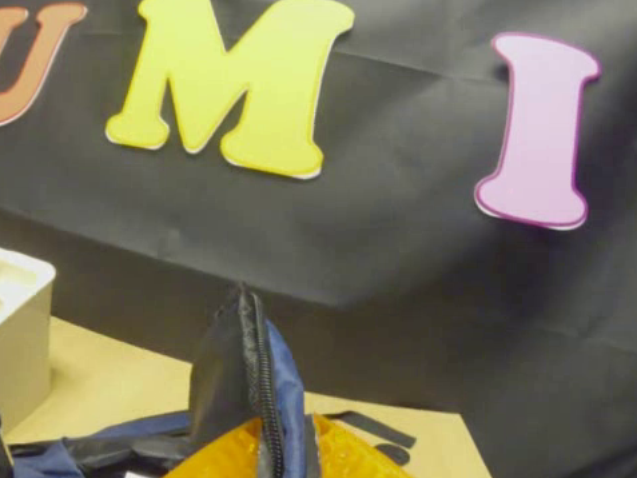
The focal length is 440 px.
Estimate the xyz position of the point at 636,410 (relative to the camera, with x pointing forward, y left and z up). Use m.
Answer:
(0.515, -0.522, -0.299)

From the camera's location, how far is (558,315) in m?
0.547

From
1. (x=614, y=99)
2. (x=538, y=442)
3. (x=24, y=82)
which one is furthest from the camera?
(x=24, y=82)

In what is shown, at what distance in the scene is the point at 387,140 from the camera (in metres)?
0.569

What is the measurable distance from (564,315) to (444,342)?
182mm

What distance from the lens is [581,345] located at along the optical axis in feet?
1.780

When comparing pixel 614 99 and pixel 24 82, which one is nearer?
pixel 614 99

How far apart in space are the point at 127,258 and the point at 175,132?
23.4 cm

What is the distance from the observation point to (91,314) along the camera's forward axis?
678 millimetres

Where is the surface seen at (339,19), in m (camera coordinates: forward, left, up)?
(0.571, -0.038, 0.366)

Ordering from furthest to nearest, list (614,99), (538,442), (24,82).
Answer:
(24,82) → (538,442) → (614,99)

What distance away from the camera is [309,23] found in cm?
57.9

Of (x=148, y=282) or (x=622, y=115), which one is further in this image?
(x=148, y=282)

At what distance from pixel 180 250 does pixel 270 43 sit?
375 mm

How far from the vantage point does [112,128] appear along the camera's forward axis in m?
0.647

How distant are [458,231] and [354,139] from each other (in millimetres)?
195

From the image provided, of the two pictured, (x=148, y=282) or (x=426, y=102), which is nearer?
(x=426, y=102)

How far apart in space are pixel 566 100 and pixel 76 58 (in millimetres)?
796

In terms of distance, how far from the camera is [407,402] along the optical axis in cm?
63.2

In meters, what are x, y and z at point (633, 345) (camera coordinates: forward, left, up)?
(0.515, -0.478, -0.169)

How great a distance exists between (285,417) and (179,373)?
570mm

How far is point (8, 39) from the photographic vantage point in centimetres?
62.5

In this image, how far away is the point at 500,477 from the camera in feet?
1.946
